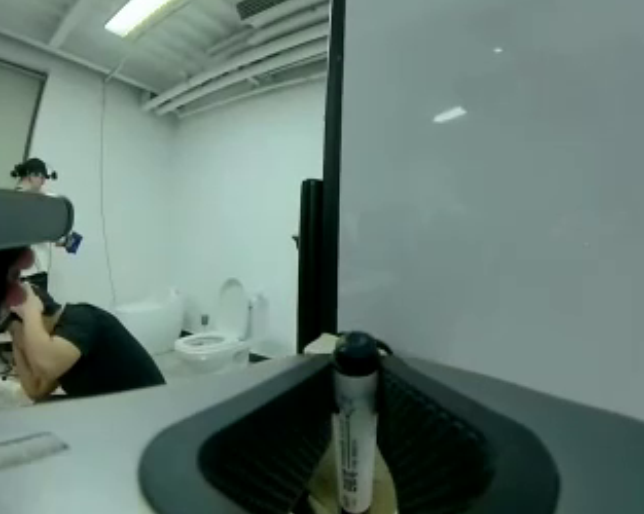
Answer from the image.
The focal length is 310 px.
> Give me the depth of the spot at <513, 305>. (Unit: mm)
Around 169mm
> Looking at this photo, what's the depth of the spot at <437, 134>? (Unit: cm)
Around 19.5cm
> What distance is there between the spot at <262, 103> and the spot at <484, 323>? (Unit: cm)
Around 330.6cm
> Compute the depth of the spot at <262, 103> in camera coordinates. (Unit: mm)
Around 2965mm
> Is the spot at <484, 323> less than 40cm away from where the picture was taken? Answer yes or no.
Yes
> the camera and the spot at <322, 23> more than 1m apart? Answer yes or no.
Yes
